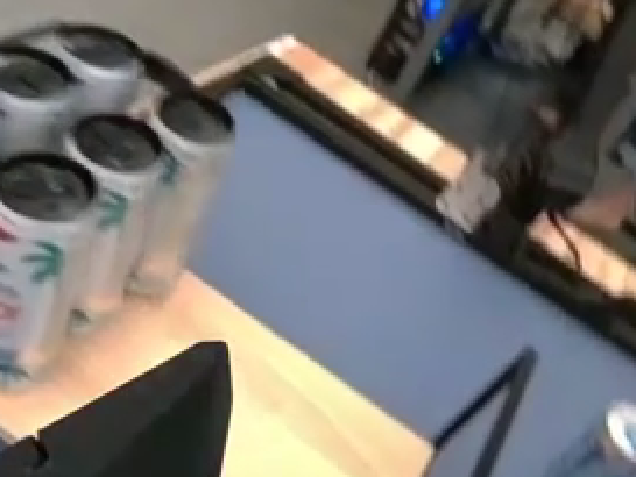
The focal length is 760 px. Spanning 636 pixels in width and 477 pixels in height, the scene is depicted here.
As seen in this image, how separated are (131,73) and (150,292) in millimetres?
168

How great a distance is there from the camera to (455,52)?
3.011 metres

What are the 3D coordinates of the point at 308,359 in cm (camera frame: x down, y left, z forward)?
(9.7, 0.7, 60.7)

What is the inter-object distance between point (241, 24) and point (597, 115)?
2090 mm

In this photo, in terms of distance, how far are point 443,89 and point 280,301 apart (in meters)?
2.309

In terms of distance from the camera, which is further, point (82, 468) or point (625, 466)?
point (625, 466)

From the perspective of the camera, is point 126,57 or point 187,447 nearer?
point 187,447

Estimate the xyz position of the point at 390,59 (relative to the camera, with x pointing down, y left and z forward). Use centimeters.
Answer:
(-69.3, -28.3, 291.3)

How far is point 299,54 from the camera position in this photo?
1.045m

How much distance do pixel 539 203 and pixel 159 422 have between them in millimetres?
793

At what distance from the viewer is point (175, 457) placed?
0.282 ft

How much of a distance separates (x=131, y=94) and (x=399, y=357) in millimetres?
339

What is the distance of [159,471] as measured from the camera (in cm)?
8.2

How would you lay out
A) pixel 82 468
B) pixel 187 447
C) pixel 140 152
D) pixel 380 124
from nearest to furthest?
pixel 82 468 → pixel 187 447 → pixel 140 152 → pixel 380 124

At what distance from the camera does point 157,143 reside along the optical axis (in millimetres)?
466

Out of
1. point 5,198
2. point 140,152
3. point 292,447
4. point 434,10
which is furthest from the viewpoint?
point 434,10

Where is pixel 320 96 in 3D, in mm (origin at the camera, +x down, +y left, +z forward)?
(-181, -4, 966)

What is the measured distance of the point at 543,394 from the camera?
735 mm

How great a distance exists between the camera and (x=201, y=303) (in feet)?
1.990

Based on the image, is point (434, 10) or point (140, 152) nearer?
point (140, 152)

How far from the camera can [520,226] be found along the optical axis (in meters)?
0.868

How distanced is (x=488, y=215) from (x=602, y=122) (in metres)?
0.168

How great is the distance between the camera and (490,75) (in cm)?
315.5
